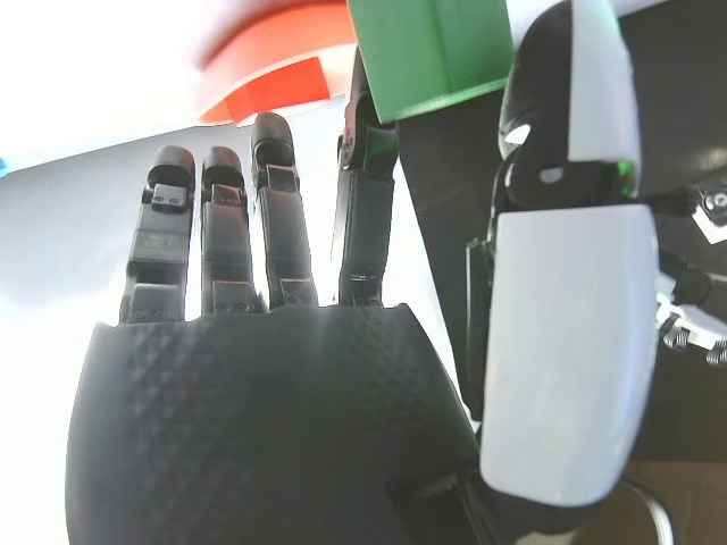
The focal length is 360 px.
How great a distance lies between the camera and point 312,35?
0.17m

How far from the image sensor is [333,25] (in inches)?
6.67

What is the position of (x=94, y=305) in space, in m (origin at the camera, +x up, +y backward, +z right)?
(-0.015, -0.405, -0.311)

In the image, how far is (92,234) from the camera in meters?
0.40

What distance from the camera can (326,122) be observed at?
0.57 meters

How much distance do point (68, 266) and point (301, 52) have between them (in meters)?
0.38

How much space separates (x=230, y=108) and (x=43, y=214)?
28.9 centimetres

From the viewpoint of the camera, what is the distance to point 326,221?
1.892ft

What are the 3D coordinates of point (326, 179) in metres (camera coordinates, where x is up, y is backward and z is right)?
(0.179, -0.576, -0.062)

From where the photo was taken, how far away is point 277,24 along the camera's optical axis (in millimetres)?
171

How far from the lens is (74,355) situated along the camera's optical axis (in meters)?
0.40

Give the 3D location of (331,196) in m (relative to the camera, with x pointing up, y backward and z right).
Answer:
(0.153, -0.578, -0.055)

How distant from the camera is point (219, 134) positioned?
0.48 m

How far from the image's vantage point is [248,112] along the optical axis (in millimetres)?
240
